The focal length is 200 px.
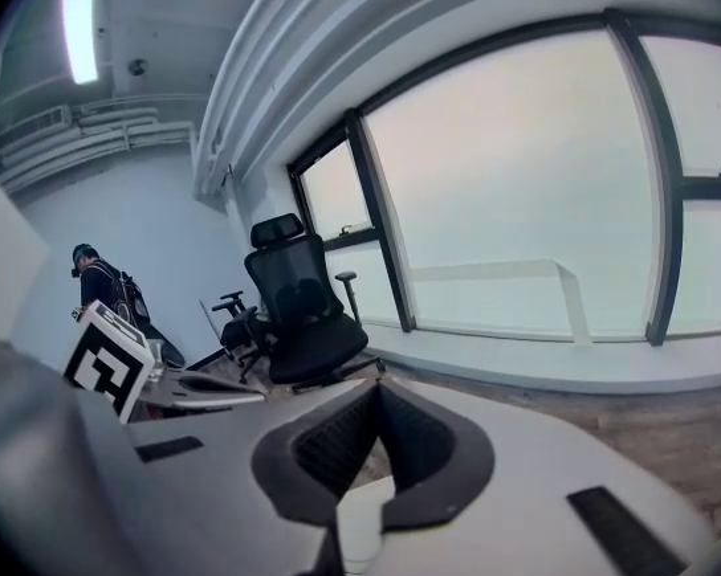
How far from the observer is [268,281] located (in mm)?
1277

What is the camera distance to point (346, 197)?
1602mm

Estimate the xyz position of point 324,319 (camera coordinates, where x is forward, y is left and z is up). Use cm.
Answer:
(136.7, 25.2, -21.9)

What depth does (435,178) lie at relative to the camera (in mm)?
1084

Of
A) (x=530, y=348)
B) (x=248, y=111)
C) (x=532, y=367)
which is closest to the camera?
(x=532, y=367)

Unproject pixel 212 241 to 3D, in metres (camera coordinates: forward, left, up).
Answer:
(2.322, 1.972, 0.598)

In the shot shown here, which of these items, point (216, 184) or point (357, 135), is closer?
point (357, 135)

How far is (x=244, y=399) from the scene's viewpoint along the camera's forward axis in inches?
6.95

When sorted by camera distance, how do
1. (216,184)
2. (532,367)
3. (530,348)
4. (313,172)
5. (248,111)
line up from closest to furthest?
1. (532,367)
2. (530,348)
3. (248,111)
4. (313,172)
5. (216,184)

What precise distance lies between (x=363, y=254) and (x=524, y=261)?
1.203m

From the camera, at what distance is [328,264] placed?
2094 millimetres

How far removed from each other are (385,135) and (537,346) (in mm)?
1695

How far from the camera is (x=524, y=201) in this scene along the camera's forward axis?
2.637 ft

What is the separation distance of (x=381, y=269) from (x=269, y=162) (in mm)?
1489

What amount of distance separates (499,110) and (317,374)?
1.633 meters

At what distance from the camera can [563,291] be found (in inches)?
31.54

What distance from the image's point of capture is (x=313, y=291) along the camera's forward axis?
4.374ft

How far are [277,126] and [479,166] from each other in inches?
63.22

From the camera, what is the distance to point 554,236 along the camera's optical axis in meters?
0.755

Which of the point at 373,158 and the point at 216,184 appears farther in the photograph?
the point at 216,184

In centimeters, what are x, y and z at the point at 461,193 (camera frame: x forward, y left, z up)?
(101.8, -59.0, 55.5)

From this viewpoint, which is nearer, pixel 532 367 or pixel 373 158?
pixel 532 367

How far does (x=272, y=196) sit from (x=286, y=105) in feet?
2.798
